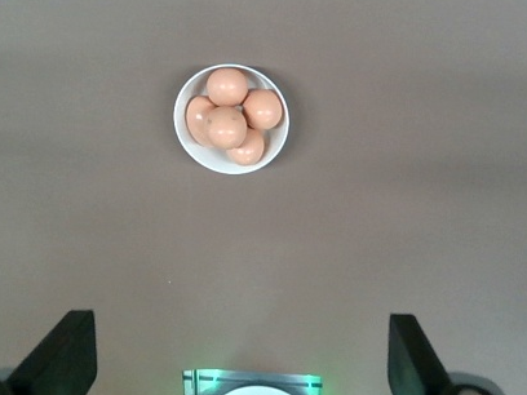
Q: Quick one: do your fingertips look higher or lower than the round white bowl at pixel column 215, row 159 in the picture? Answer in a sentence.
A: The fingertips are lower in the picture.
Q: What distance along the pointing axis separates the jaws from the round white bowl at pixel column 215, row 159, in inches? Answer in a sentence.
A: Looking down the gripper's axis, the fingertips are behind the round white bowl at pixel column 215, row 159 by 15.1 in.
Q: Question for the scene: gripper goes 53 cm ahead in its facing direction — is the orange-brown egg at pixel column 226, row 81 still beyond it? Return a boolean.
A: false
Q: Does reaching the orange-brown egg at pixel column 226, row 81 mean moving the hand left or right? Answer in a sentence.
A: Relative to the end effector, the orange-brown egg at pixel column 226, row 81 falls on the left.
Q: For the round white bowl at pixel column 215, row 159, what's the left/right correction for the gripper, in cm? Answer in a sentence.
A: The lateral offset of the round white bowl at pixel column 215, row 159 from the gripper fingertips is 5.6 cm to the left.
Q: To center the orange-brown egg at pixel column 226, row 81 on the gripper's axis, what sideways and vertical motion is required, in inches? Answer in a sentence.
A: The gripper should go 1.5 in to the left and 3.2 in up.
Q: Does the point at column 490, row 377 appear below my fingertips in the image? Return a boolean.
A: True.
